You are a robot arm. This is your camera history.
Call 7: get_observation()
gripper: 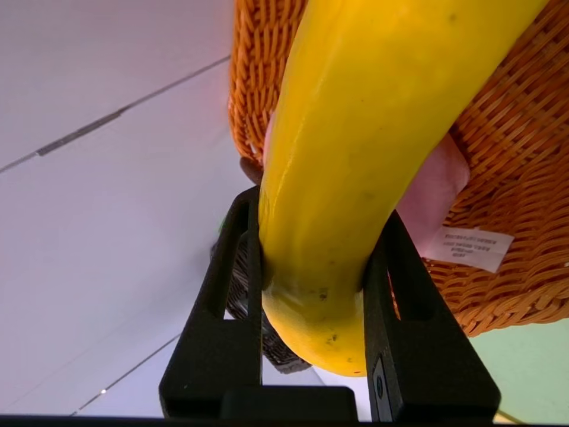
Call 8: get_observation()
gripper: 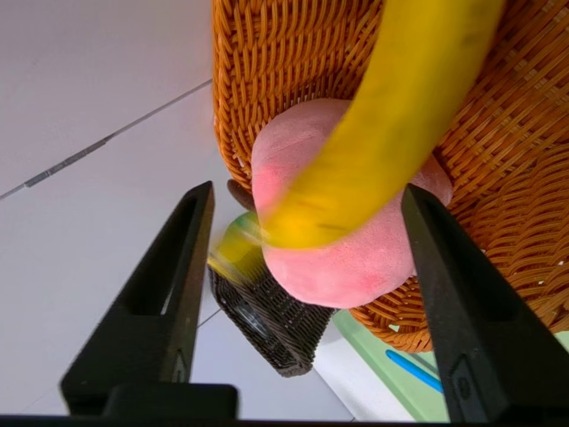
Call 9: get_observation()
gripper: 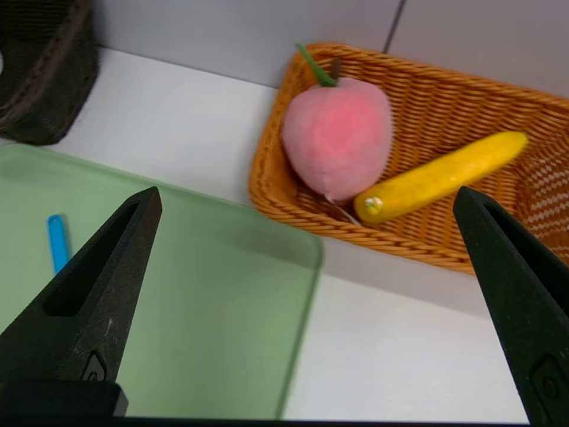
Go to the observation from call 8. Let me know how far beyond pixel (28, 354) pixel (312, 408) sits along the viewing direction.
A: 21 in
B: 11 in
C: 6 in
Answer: A: 21 in
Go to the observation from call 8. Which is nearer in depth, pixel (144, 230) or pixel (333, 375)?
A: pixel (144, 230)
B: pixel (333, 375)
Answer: A: pixel (144, 230)
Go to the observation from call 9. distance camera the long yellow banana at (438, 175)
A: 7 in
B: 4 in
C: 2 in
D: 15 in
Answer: D: 15 in
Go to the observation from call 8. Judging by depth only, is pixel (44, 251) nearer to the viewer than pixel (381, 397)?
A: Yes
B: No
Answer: A: Yes
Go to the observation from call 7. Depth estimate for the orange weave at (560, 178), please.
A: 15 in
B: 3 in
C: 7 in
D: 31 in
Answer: C: 7 in
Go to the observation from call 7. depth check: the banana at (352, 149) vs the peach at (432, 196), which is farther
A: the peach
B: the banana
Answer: A: the peach
